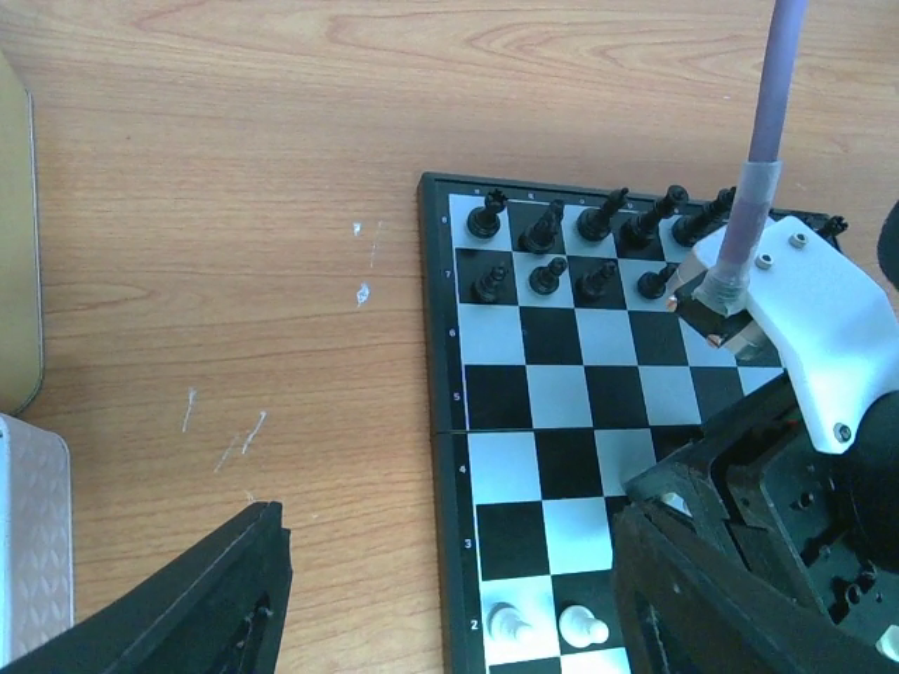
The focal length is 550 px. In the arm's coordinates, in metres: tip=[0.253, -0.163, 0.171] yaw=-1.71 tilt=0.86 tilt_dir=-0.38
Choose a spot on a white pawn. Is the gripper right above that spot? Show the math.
White pawn: at (582, 628)
Where the gripper would land: (354, 553)
Error right in the picture: about 0.094 m
Error up in the picture: about -0.029 m
Picture right, in the arm's axes = (cos(yaw), sin(yaw)) = (cos(-1.71), sin(-1.71)) = (-0.139, -0.990)
Picture up, in the arm's axes = (-sin(yaw), cos(yaw)) = (0.990, -0.139)
Move = error right * picture right + error up * picture up = 0.094 * (-0.139, -0.990) + (-0.029) * (0.990, -0.139) = (-0.042, -0.089) m
Goal = tip + move = (0.253, -0.163) + (-0.042, -0.089) = (0.211, -0.252) m
Length of the move = sqrt((-0.042)^2 + (-0.089)^2) = 0.098 m
Lined up (within 0.02 m)? 0.098 >= 0.02, so no
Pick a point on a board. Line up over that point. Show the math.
Board: at (563, 393)
Where the gripper would land: (354, 553)
Error right in the picture: about 0.096 m
Error up in the picture: about 0.074 m
Picture right, in the arm's axes = (cos(yaw), sin(yaw)) = (cos(-1.71), sin(-1.71)) = (-0.139, -0.990)
Picture up, in the arm's axes = (-sin(yaw), cos(yaw)) = (0.990, -0.139)
Move = error right * picture right + error up * picture up = 0.096 * (-0.139, -0.990) + 0.074 * (0.990, -0.139) = (0.060, -0.105) m
Goal = tip + move = (0.253, -0.163) + (0.060, -0.105) = (0.313, -0.268) m
Length of the move = sqrt(0.060^2 + (-0.105)^2) = 0.121 m
Lined up to begin with (within 0.02 m)? 0.121 >= 0.02, so no
